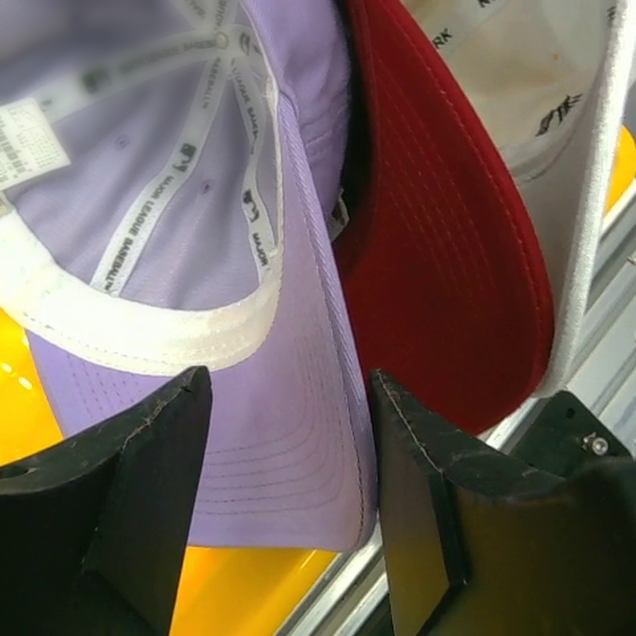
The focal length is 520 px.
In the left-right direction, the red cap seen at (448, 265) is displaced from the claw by 47 millimetres right.
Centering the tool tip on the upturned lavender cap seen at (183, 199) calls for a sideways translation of 50 millimetres left.
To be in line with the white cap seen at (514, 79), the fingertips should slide 98 millimetres right.
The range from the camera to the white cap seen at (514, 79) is 231 millimetres.
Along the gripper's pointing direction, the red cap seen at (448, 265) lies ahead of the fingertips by 27 millimetres.
